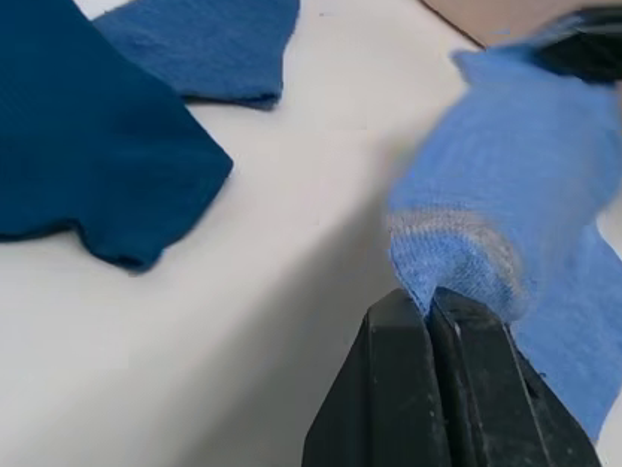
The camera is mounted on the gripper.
[INFO] viewer distance to the point at 199,39: 27.6 cm
[INFO] the point at 21,130 distance to camera: 20.7 cm
[INFO] the point at 196,223 camera depth: 21.3 cm
[INFO] depth at the point at 58,75: 23.2 cm
